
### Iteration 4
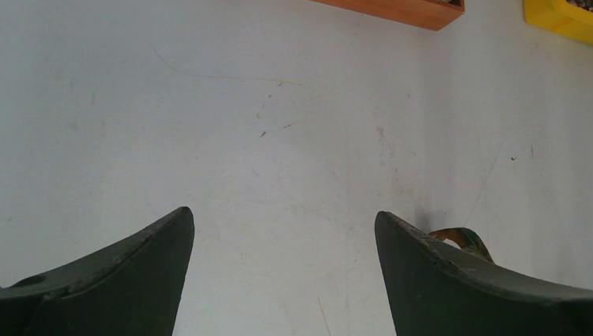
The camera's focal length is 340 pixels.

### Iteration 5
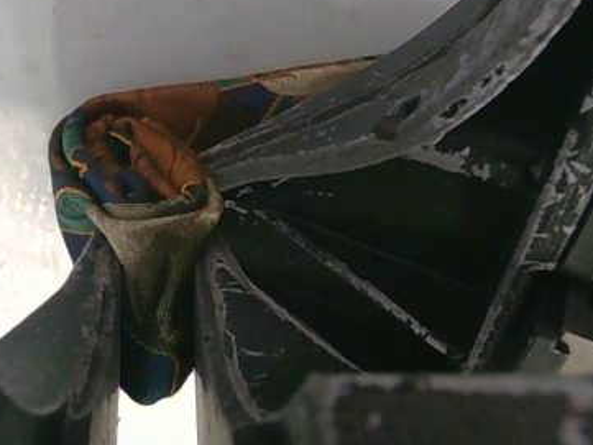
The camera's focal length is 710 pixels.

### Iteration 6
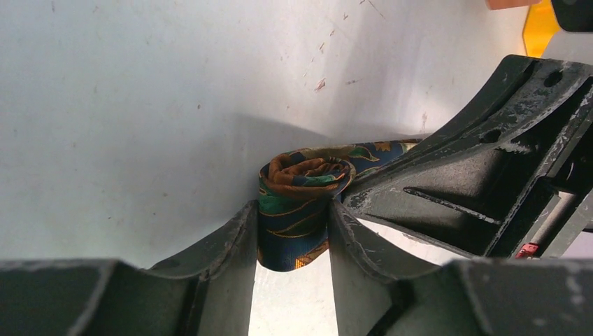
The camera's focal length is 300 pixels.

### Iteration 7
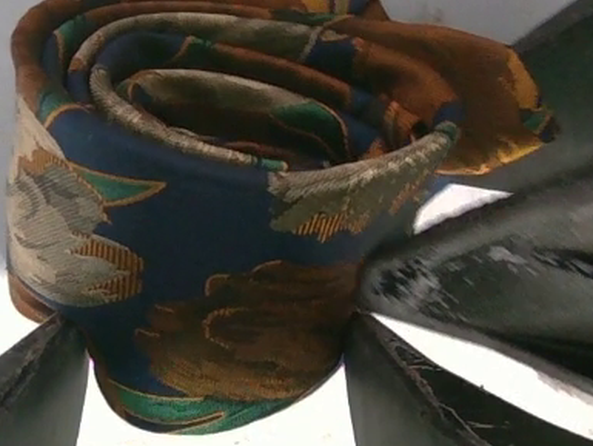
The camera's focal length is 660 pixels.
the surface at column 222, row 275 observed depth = 11 centimetres
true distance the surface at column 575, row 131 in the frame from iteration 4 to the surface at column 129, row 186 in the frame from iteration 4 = 68 centimetres
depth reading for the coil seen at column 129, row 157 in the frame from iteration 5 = 14 centimetres
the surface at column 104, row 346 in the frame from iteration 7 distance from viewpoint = 12 centimetres
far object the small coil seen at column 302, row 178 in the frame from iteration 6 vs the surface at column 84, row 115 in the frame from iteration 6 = the small coil seen at column 302, row 178 in the frame from iteration 6
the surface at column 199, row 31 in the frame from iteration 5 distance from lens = 17 centimetres
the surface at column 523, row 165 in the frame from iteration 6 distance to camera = 14 centimetres
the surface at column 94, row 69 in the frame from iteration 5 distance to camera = 16 centimetres
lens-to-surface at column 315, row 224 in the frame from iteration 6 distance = 14 centimetres
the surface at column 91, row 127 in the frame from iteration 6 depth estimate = 10 centimetres
